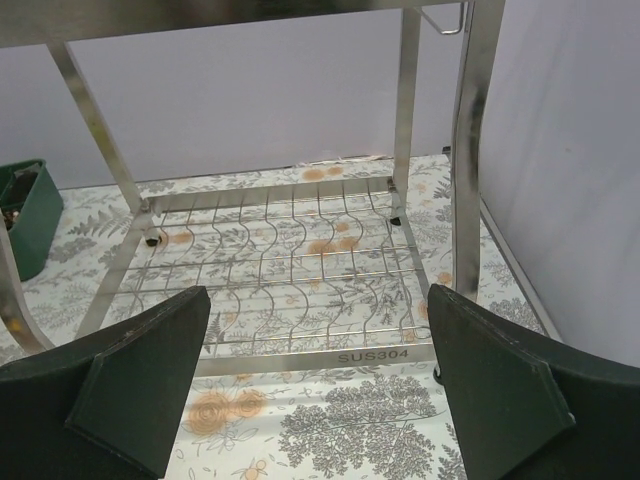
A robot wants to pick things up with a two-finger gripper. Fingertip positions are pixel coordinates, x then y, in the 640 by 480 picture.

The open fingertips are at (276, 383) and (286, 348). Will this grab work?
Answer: Yes

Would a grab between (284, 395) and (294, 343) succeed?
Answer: Yes

